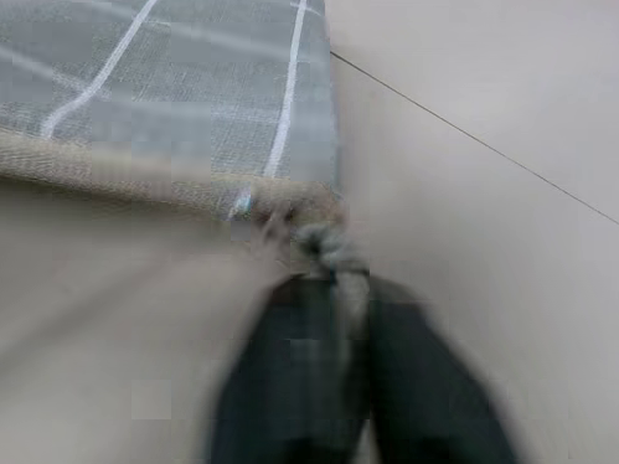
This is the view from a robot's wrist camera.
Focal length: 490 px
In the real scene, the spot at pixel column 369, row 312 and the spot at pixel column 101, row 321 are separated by 64 millimeters, point to point.
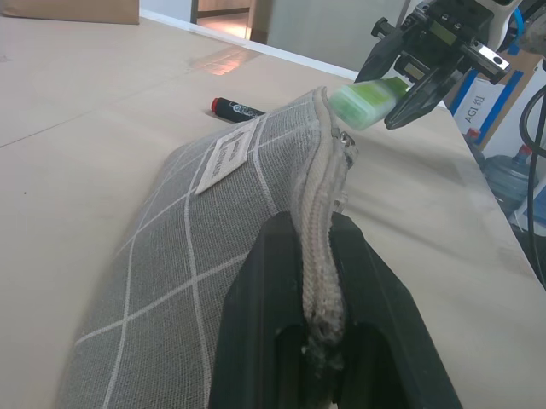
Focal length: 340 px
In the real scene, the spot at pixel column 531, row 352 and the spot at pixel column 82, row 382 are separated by 209 millimeters, point to point.
